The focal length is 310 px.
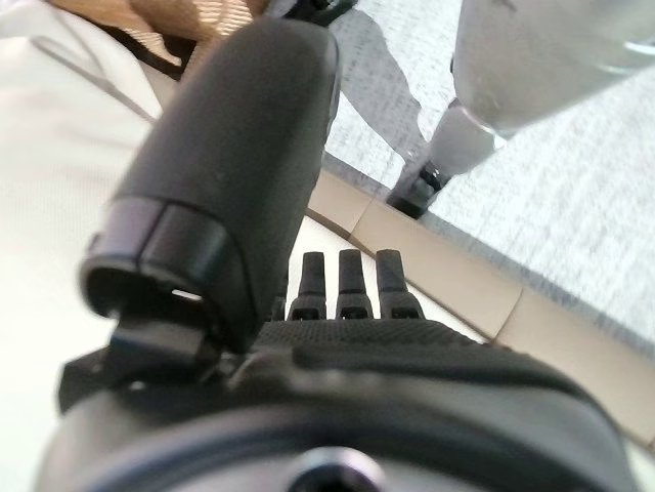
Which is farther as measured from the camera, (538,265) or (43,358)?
(538,265)

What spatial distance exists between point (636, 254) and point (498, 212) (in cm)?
24.2

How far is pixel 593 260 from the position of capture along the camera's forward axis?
54.8cm

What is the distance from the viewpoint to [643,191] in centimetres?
51.4

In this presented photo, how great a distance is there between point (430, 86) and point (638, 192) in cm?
39.4

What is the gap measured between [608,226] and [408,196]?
340 millimetres

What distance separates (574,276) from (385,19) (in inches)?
22.89

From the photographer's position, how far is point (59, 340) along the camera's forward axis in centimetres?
32.1

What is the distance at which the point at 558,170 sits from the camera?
1.751ft

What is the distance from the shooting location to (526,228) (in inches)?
22.00

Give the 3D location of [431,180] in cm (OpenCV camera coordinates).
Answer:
(22.6, -11.2, 54.5)

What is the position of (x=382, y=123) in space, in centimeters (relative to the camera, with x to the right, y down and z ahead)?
(15.2, -23.2, 59.3)

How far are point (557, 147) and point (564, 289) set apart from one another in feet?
0.838

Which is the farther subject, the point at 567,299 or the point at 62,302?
the point at 567,299

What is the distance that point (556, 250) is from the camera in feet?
1.825

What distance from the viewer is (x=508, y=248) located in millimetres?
570

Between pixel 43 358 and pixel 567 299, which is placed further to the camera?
pixel 567 299

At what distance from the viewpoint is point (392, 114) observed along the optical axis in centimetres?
58.6

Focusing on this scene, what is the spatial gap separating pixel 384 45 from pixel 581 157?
0.396 meters

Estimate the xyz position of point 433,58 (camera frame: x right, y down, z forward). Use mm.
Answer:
(234, -333, 556)

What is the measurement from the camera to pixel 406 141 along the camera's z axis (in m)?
0.587
